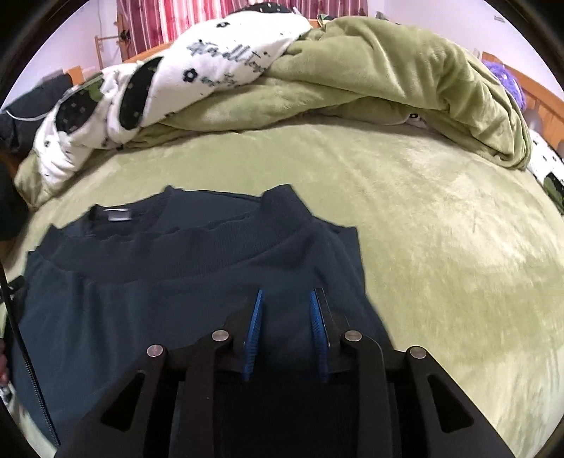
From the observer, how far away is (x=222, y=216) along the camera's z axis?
20.6cm

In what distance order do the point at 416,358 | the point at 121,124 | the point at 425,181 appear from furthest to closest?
the point at 121,124 → the point at 425,181 → the point at 416,358

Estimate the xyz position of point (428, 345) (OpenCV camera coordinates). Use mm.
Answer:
(108, 80, 126)

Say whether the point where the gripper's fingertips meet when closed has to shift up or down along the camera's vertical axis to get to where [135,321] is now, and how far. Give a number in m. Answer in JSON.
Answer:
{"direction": "down", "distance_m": 0.027}

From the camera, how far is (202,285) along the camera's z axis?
0.500 ft

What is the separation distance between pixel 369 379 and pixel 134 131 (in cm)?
52.2

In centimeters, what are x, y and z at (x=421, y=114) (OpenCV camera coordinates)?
(29.6, -27.5, 34.9)

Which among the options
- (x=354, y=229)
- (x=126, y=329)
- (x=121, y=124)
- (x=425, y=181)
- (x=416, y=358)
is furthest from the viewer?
(x=121, y=124)

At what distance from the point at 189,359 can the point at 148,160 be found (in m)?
0.394

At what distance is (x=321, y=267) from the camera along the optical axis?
151 mm

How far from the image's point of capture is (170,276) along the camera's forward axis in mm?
159

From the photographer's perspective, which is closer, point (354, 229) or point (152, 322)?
point (152, 322)

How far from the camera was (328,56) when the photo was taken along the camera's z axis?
0.249 m

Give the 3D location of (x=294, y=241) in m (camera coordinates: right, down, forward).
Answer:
(0.006, 0.001, 0.165)

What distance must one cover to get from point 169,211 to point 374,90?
0.356 metres

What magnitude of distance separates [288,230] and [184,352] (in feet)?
0.401

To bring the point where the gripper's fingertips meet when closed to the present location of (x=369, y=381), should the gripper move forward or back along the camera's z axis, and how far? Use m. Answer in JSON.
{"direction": "back", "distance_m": 0.076}

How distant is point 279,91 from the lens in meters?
0.305

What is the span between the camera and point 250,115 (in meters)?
0.320

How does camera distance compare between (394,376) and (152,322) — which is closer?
(394,376)

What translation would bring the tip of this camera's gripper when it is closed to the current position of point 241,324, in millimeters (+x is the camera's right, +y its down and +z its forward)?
(-21, 0, -42)

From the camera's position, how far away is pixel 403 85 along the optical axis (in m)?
0.256

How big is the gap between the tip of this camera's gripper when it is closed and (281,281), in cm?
2.2

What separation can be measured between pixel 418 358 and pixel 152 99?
450 mm

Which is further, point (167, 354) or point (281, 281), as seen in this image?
point (281, 281)

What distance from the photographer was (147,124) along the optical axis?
12.81 inches

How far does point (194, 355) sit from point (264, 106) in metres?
0.362
